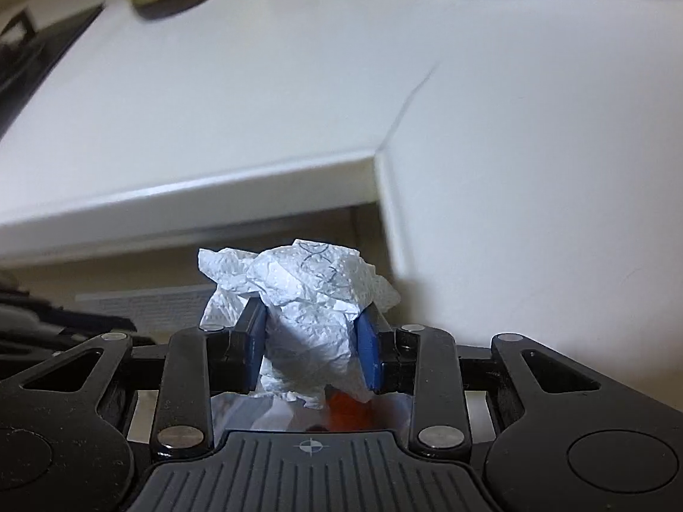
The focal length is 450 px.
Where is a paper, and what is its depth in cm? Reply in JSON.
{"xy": [316, 288], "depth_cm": 13.3}
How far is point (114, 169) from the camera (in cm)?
30.7
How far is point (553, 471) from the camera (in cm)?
4.5
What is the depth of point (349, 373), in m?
0.132
